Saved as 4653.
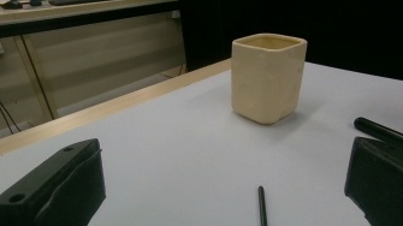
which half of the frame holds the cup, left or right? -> right
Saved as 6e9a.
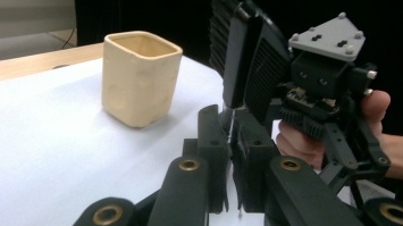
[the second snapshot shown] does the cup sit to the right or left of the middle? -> left
